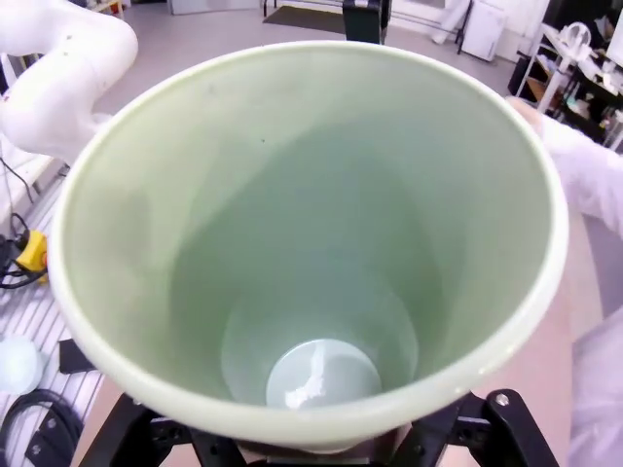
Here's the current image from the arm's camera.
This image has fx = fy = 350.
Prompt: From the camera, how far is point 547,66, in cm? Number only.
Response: 201.3

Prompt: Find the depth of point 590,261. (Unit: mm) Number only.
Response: 1572

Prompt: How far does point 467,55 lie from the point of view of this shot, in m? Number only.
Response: 2.914

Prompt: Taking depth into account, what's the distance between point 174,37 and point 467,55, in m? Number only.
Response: 2.834

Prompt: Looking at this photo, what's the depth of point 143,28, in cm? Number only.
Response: 296.2

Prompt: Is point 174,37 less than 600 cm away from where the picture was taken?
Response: Yep

